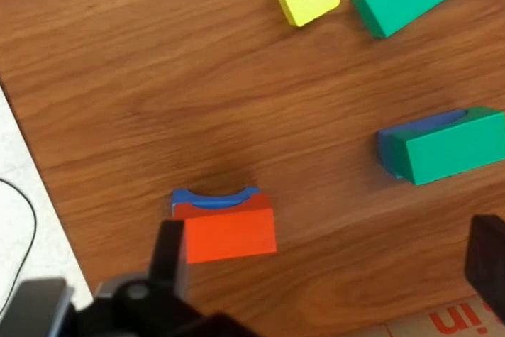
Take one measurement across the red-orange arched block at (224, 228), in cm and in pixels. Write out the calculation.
True size ≈ 3.3 cm
Edges: (222, 208), (229, 258)
Size in the image = sqrt((229 - 222)^2 + (258 - 208)^2) = 50 px
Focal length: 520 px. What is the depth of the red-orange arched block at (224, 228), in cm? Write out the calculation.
Depth = focal length * true size / size in the image = 520 * 3.3 / 50 = 34.3 cm
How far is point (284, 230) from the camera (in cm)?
37.6
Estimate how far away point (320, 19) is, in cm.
33.7
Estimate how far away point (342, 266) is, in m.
0.387
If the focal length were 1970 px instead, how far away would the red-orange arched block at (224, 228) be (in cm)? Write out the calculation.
Depth = focal length * true size / size in the image = 1970 * 3.3 / 50 = 130.0 cm
